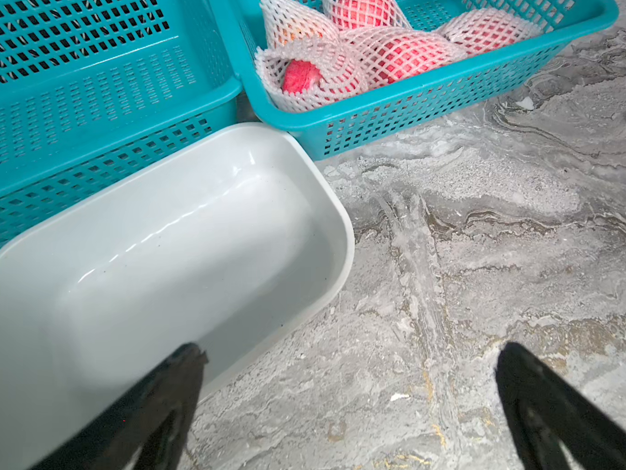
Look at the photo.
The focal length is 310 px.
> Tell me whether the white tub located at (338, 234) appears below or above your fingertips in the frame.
above
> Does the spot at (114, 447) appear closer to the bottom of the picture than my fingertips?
yes
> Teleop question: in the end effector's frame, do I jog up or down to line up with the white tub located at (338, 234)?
down
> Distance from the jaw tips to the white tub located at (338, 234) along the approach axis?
0.131 m
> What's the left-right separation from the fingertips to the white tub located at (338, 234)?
0.011 m left
